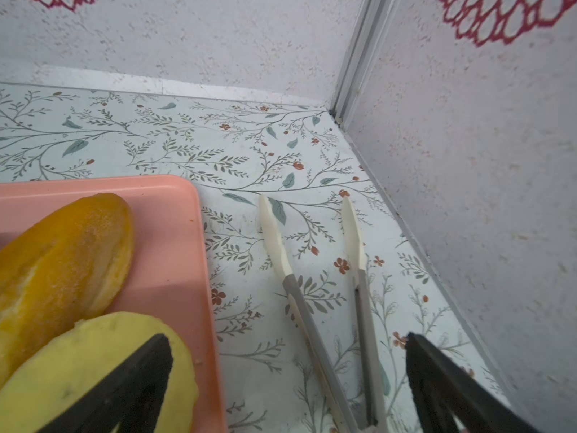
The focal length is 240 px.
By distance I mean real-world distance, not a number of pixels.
- Euclidean point [100, 337]–point [17, 365]: 3 cm
- point [512, 212] range from camera: 25 cm
- point [417, 232] depth: 37 cm
